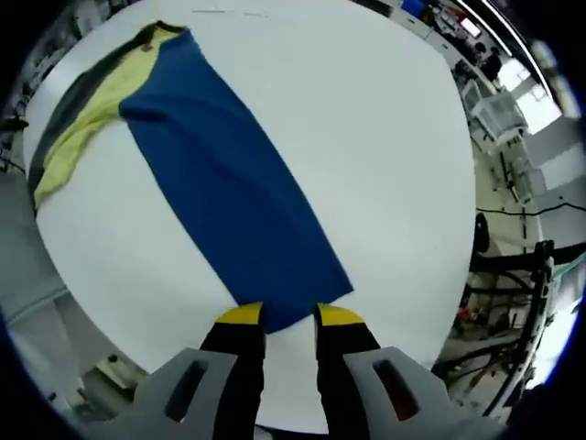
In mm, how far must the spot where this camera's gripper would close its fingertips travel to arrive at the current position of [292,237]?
49

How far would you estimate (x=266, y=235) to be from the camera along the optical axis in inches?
5.92

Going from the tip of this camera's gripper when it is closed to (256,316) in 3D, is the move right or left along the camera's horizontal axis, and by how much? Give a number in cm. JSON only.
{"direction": "left", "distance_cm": 2.9}

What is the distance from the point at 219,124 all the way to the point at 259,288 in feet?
0.485

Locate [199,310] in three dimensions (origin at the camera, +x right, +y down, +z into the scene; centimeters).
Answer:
(-7.4, 7.3, 13.3)

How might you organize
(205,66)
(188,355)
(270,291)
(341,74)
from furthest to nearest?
(341,74), (205,66), (270,291), (188,355)

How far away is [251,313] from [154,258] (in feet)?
0.340

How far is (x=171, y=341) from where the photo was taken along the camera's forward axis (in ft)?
0.399

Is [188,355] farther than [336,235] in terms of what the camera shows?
No

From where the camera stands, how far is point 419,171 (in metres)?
0.195

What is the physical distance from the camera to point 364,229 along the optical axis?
0.168 metres

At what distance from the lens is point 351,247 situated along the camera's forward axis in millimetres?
162

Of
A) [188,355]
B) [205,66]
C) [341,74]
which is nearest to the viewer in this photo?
[188,355]

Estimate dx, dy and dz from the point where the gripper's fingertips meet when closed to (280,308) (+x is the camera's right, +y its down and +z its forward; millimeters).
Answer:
(-19, 14, 14)

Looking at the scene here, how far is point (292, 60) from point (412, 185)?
22.7cm

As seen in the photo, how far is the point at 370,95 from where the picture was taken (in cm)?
20.8

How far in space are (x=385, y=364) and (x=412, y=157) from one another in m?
0.228

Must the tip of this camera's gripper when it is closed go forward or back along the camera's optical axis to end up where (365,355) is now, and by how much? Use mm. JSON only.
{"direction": "back", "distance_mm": 70}

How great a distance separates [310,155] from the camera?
173mm

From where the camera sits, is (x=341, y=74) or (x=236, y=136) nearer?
(x=236, y=136)

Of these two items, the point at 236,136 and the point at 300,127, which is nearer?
the point at 236,136

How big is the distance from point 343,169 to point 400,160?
8.1cm

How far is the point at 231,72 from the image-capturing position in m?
0.182

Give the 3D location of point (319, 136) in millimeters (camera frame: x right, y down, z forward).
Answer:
(29, -83, 179)

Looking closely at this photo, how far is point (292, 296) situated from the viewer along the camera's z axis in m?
0.144

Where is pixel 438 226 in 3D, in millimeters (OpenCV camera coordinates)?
(178, 8, 185)

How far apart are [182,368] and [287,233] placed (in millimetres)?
120
